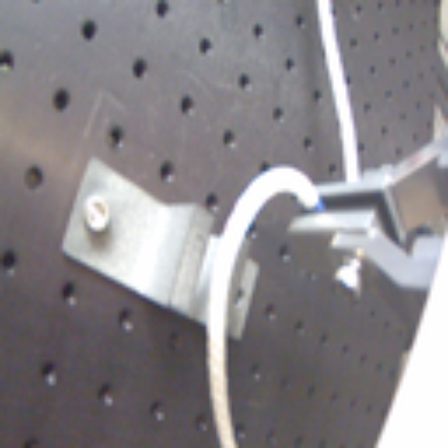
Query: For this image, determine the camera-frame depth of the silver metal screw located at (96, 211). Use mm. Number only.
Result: 129
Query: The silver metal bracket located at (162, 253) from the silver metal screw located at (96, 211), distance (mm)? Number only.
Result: 27
